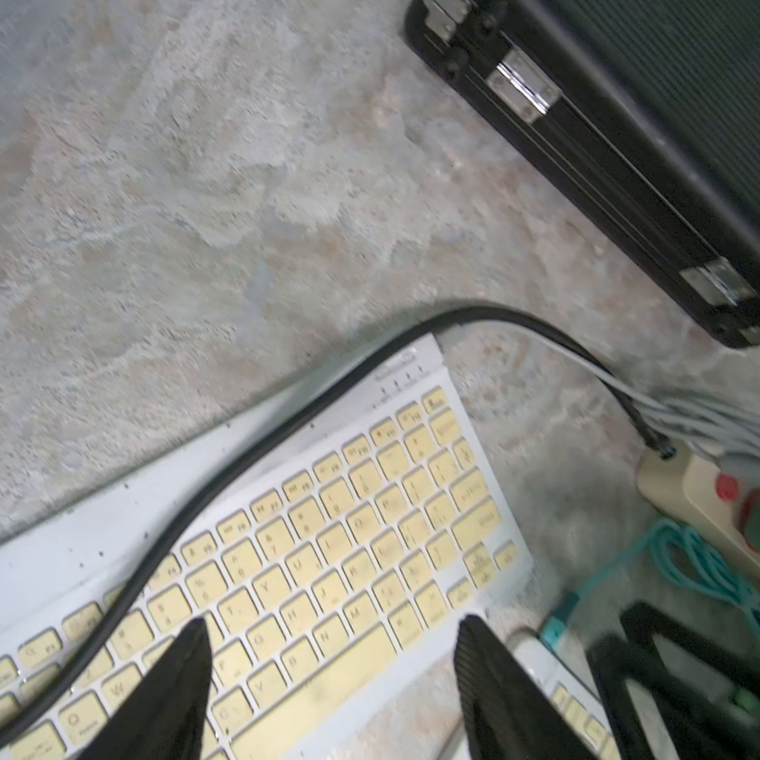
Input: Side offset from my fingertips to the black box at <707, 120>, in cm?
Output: right: 19.6 centimetres
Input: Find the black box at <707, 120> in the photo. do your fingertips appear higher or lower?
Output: lower
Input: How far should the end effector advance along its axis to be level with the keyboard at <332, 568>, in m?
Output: 0.090 metres
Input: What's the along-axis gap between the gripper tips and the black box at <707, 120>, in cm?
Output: 19.6 centimetres
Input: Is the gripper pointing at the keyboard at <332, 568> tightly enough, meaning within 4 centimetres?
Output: nope
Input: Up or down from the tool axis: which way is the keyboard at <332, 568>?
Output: down
